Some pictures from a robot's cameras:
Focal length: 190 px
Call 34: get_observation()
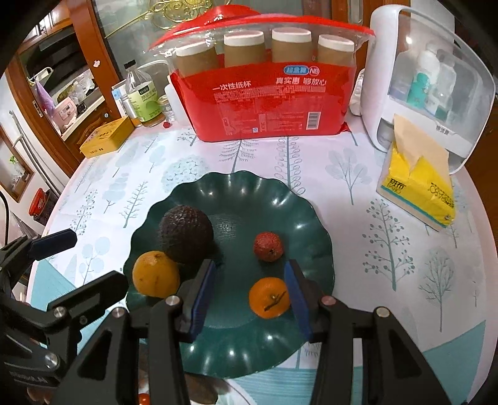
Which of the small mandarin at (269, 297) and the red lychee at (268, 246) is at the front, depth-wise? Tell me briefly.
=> Closer: the small mandarin
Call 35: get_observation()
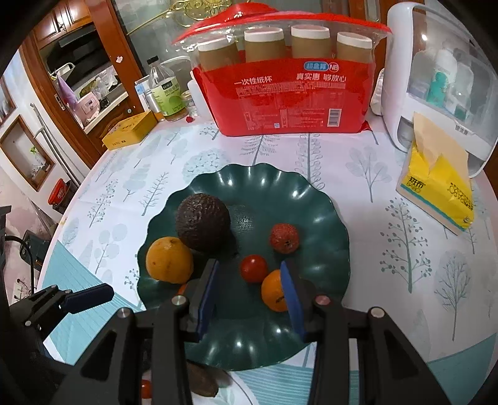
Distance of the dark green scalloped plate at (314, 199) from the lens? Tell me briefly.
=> Estimated at 8.2 inches.
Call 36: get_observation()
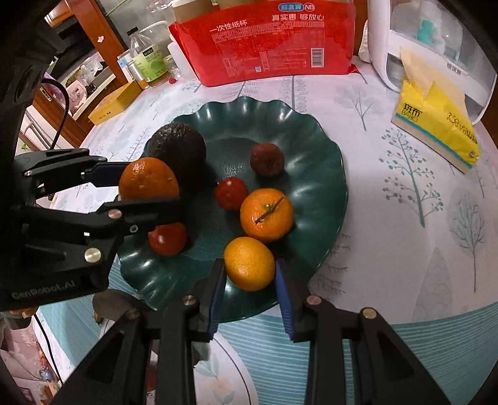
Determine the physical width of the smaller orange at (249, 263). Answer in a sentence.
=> It measures about 1.2 inches.
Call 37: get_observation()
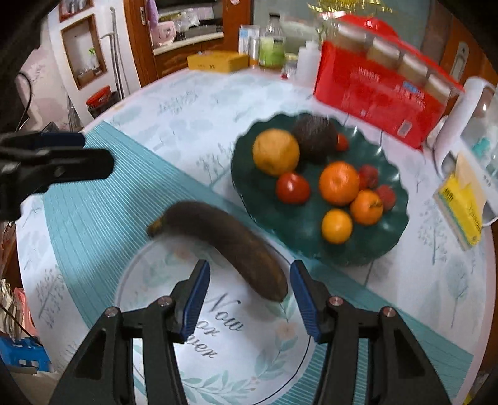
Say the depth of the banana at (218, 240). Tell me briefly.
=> Roughly 6.4 inches.
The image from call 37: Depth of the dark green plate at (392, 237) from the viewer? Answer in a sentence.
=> I'd say 6.5 inches.
